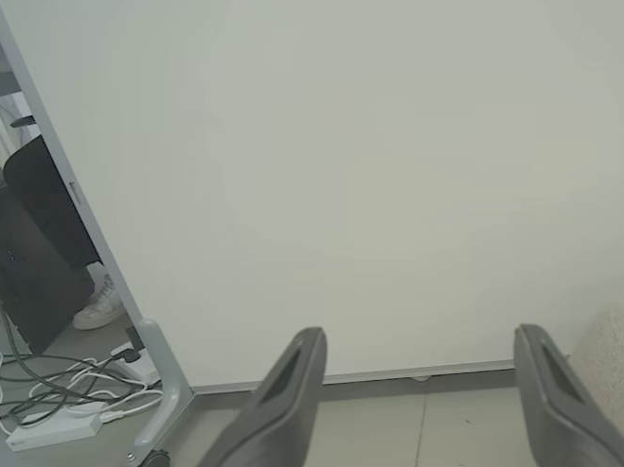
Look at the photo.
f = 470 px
Q: Estimate the camera's range to the point at 431,275. Answer in millimetres.
A: 765
Q: Can you tell how far the point at 18,350 is from the camera (millimetres)?
A: 1535
Q: The point at 355,214 is how far from the point at 18,350 (millimetres)?
A: 1271
